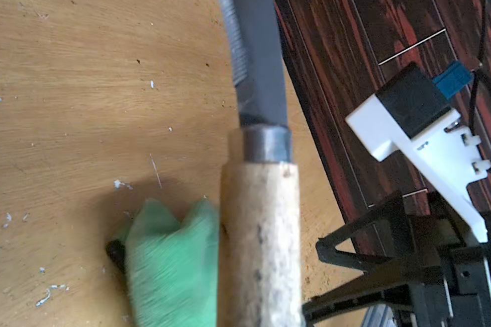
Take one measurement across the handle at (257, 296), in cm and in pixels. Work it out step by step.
True size ≈ 1.9 cm
Edges: (218, 295), (301, 298)
Size in the image = √((301 - 218)² + (298 - 295)²) = 83 px
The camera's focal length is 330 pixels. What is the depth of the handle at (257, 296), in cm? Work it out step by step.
Distance from the camera = focal length · true size / size in the image = 330 · 1.9 / 83 = 7.6 cm
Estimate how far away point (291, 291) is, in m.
0.074
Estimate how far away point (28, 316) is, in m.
0.194
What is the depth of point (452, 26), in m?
0.536
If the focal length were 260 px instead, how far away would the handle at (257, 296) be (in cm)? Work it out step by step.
Distance from the camera = focal length · true size / size in the image = 260 · 1.9 / 83 = 6.0 cm
